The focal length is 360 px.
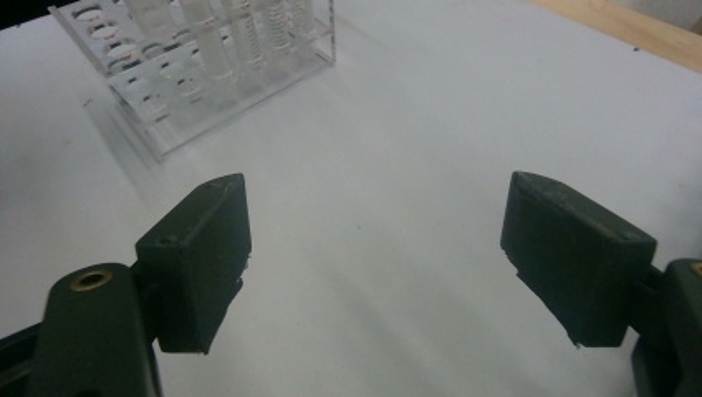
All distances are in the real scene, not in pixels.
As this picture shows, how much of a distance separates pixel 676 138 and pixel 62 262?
0.390m

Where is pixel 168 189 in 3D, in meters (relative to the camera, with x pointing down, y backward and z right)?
(-0.006, -0.226, -0.115)

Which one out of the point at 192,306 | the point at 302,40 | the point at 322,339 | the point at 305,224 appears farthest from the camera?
the point at 302,40

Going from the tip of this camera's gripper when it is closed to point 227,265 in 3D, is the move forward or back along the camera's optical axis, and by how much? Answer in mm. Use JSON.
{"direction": "back", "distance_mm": 26}

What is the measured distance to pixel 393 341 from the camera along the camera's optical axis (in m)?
0.172

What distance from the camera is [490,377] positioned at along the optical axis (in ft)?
0.533

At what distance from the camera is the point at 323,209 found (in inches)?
8.48

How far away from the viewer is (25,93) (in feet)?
0.917

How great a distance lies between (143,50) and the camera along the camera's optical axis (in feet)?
0.645

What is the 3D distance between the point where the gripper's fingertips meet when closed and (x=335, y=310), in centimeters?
8.7

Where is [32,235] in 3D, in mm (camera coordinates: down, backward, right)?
(22, -209, -187)

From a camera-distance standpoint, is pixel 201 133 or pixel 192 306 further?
pixel 201 133

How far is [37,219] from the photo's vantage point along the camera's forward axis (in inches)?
8.49

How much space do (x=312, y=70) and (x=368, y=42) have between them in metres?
0.060

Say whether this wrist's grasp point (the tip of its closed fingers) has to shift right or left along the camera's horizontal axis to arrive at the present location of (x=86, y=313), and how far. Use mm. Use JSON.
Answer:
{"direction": "left", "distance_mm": 52}

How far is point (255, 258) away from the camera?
0.198 metres

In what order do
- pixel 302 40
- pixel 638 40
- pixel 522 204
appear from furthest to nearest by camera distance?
pixel 638 40
pixel 302 40
pixel 522 204

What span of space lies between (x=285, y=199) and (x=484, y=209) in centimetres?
11.9

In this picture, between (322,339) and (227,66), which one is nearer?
(322,339)

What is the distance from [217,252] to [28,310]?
17.7 cm

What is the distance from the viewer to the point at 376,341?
0.565 feet

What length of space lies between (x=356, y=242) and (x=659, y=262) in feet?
0.533

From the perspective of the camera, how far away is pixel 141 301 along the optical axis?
6.6 centimetres

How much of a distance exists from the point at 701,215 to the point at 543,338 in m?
0.129

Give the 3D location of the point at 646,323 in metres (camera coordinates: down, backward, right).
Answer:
(0.024, -0.068, 0.056)

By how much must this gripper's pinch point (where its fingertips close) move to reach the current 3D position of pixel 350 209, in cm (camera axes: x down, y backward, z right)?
(0.0, -10.3, -0.9)
